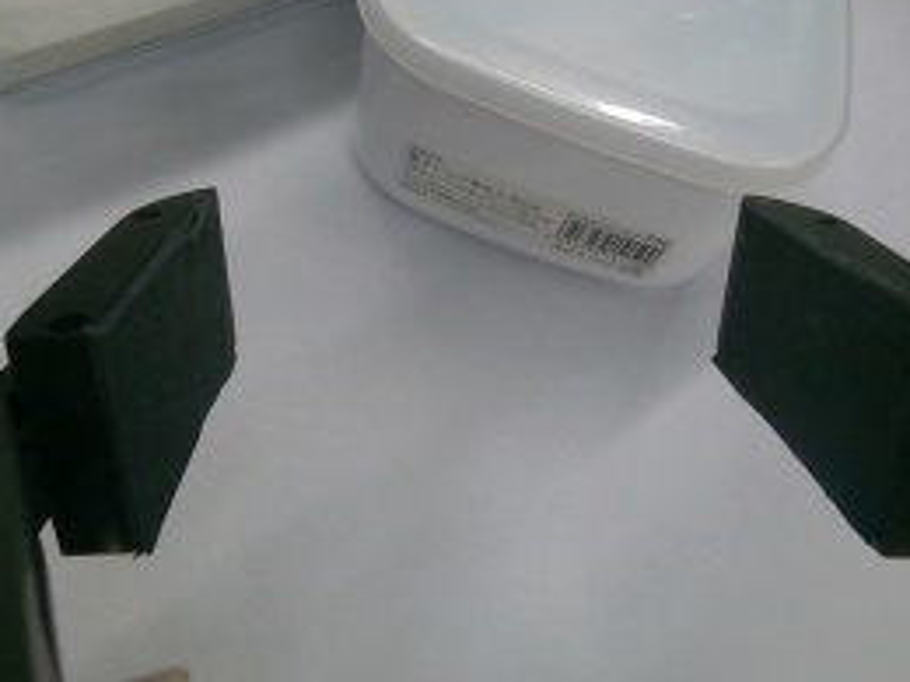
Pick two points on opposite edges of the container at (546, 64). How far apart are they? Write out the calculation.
True size ≈ 11.1 cm
Opposite edges: (365, 64), (845, 64)
Apparent size = 845 - 365 = 480 px
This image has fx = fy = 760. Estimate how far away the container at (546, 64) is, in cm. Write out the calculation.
Depth = focal length · true size / apparent size = 760 · 11.1 / 480 = 17.6 cm
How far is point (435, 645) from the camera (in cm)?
15.4
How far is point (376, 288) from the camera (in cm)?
19.6
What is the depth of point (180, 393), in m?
0.09
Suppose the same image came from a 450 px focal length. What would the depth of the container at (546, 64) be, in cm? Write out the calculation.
Depth = focal length · true size / apparent size = 450 · 11.1 / 480 = 10.4 cm
